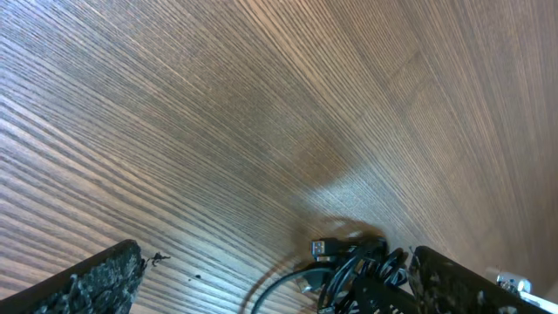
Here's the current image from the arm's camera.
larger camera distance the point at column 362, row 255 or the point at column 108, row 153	The point at column 362, row 255
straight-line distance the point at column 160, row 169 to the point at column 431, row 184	299 mm
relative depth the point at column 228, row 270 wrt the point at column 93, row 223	64 mm
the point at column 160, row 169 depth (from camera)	187 mm
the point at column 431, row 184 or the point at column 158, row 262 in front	The point at column 158, row 262
